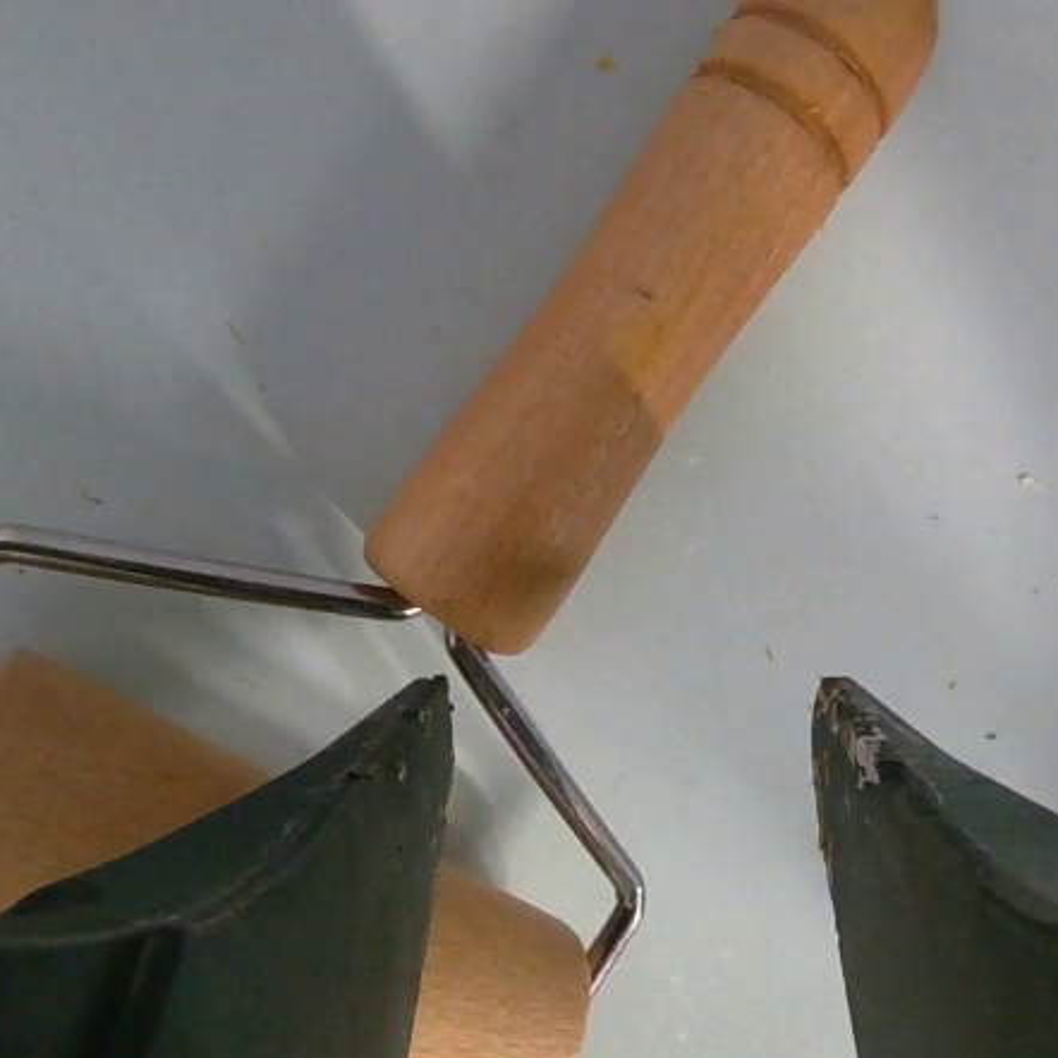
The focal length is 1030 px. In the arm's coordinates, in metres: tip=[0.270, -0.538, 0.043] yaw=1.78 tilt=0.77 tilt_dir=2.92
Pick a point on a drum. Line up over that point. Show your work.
Drum: pixel (73, 767)
Going straight down, the gripper lands at: (566, 659)
Error right in the image ≈ -0.071 m
Error up in the image ≈ 0.002 m
Image right, in the arm's axes = (cos(yaw), sin(yaw)) = (cos(1.78), sin(1.78)) = (-0.208, 0.978)
Image up, in the arm's axes = (-sin(yaw), cos(yaw)) = (-0.978, -0.208)
Move = error right × image right + error up × image up = -0.071 × (-0.208, 0.978) + 0.002 × (-0.978, -0.208) = (0.013, -0.070) m
Goal = tip + move = (0.270, -0.538) + (0.013, -0.070) = (0.283, -0.608) m
Distance to move = √(0.013² + (-0.070)²) = 0.071 m
Lined up already (within 0.02 m)? 0.071 ≥ 0.02, so no
